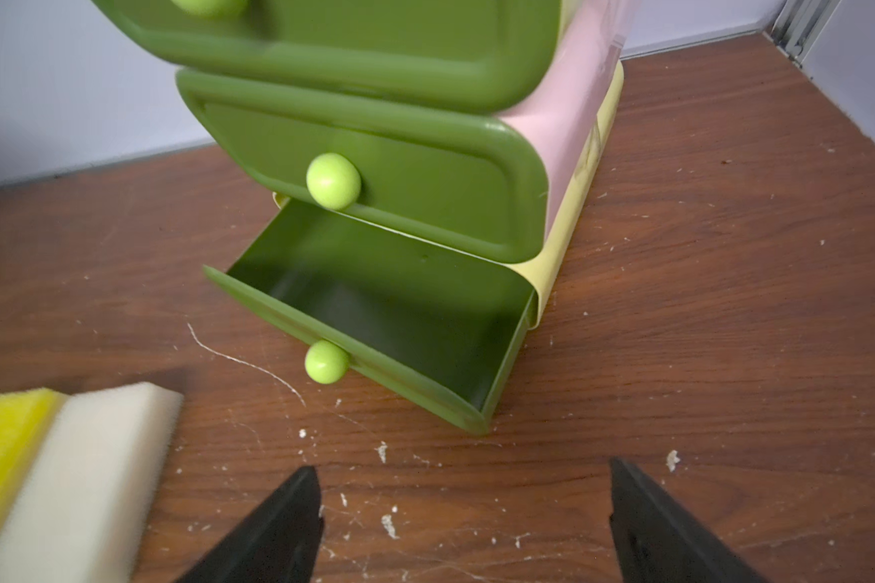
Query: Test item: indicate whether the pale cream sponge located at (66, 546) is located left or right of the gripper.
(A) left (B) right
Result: (A)
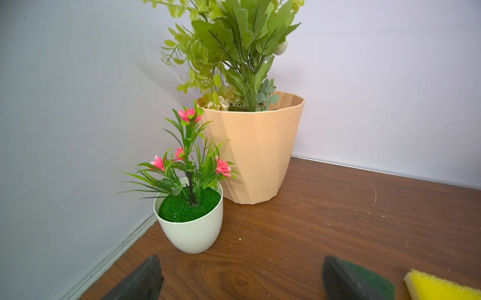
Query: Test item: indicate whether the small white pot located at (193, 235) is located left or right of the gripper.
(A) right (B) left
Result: (B)
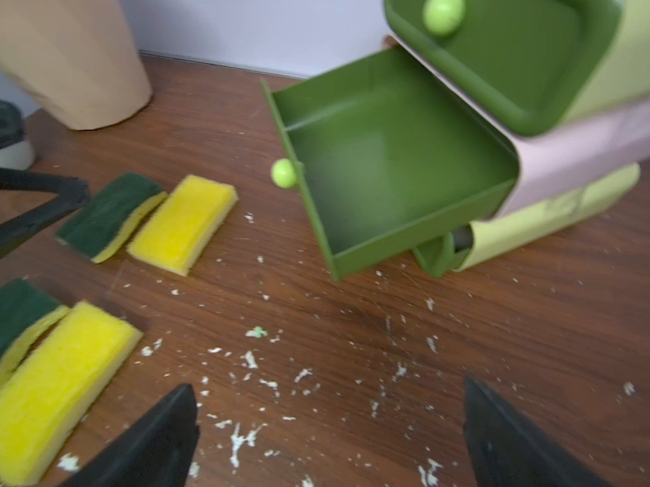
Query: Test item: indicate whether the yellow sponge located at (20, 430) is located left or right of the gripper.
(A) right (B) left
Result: (B)
